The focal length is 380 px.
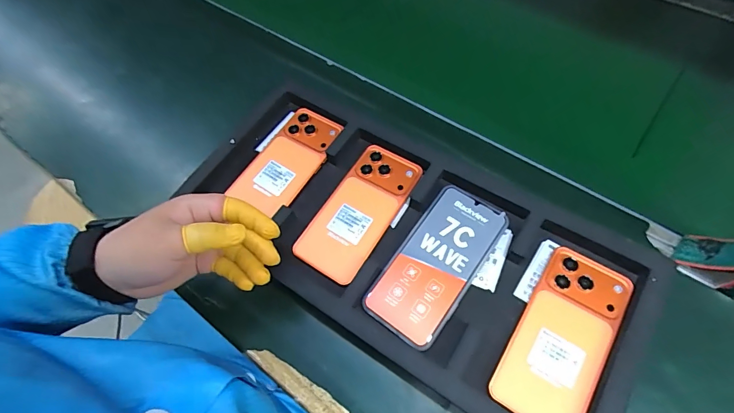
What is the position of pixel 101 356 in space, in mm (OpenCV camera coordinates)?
(-213, 120, 301)

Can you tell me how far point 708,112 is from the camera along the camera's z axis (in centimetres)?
52.7

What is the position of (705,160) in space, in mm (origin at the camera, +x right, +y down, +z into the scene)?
(436, -59, 485)

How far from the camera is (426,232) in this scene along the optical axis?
0.397 metres

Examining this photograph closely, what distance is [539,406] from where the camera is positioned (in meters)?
0.319

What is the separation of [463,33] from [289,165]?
521 mm

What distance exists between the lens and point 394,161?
43.6 cm

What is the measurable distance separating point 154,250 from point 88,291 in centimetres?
6.6

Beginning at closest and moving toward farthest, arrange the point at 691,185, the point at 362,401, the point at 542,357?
the point at 542,357 < the point at 362,401 < the point at 691,185

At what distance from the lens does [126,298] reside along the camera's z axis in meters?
0.346

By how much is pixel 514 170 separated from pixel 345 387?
318 mm

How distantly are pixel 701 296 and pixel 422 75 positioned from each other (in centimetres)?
64.2

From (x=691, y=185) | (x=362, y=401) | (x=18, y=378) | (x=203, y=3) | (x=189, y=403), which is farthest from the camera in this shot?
(x=203, y=3)

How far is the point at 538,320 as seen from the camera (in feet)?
1.154

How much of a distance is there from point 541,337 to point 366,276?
0.564ft

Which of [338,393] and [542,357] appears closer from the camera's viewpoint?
[542,357]

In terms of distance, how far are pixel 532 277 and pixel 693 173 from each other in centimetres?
29.0

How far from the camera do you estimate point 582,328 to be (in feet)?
1.132

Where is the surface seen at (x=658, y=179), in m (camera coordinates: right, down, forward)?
(0.367, -0.034, 0.473)

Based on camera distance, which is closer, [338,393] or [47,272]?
[47,272]

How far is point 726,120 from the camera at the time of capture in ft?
1.705

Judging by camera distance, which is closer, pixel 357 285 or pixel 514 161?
pixel 357 285

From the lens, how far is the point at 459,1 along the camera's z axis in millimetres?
695
